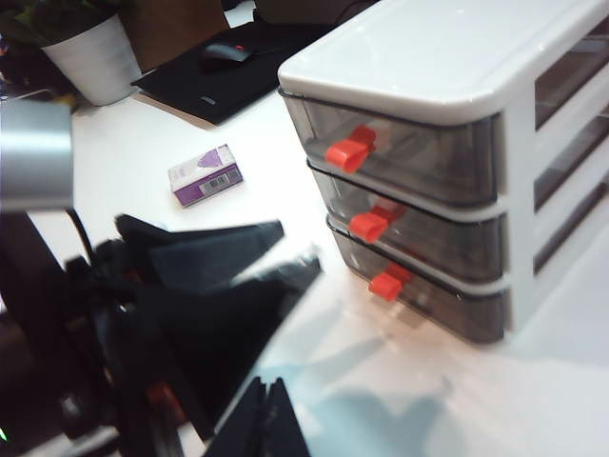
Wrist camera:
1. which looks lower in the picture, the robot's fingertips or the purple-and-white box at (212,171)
In the picture, the robot's fingertips appear lower than the purple-and-white box at (212,171).
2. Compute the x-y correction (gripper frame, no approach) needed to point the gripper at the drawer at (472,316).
In gripper coordinates, pointing the fingers straight at the drawer at (472,316) calls for a shift of 3.7 in right and 3.2 in down.
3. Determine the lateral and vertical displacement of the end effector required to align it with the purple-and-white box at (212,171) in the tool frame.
Aligning the claw with the purple-and-white box at (212,171) in the end effector's frame takes 4.1 in left and 4.4 in down.
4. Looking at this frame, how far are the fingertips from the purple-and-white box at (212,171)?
The fingertips are 15.5 in from the purple-and-white box at (212,171).
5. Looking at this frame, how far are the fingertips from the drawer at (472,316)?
The fingertips are 6.7 in from the drawer at (472,316).
